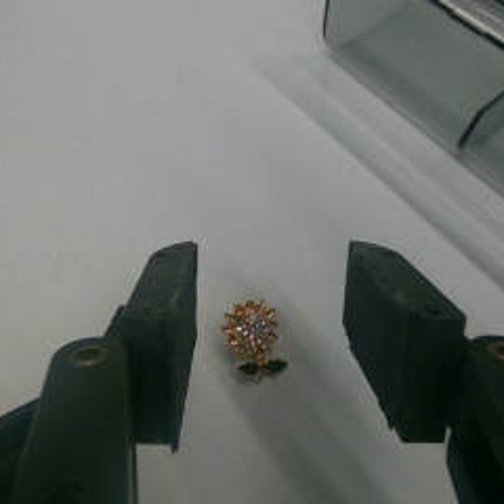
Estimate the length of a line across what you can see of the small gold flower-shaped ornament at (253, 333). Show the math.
Physical span ≈ 2.0 cm
Edge pixels: (243, 302), (267, 374)
Span in the image = sqrt((267 - 243)^2 + (374 - 302)^2) = 76 px
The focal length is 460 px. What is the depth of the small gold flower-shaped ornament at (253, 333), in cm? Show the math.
Depth = focal length * physical span / span in the image = 460 * 2.0 / 76 = 12.1 cm
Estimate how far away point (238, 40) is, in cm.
17.5
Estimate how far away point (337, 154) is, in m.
0.150
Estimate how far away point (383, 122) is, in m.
0.155
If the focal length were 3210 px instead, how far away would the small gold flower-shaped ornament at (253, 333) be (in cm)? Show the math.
Depth = focal length * physical span / span in the image = 3210 * 2.0 / 76 = 84.5 cm
